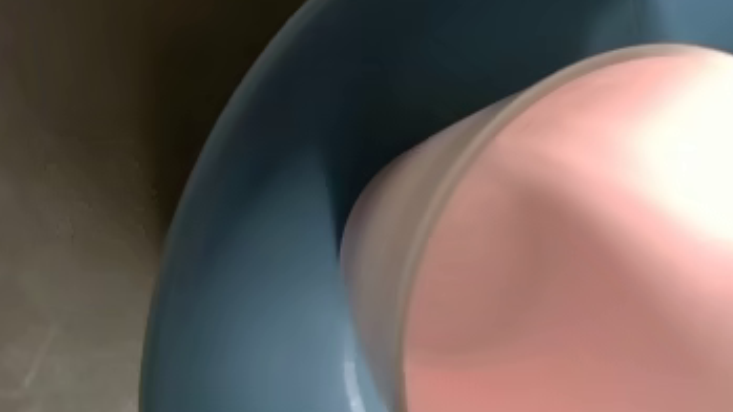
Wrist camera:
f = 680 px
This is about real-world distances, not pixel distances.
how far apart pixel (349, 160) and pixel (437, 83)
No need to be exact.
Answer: Roughly 3 cm.
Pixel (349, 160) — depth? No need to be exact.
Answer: Roughly 15 cm.
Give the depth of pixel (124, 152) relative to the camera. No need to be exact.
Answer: Roughly 15 cm.
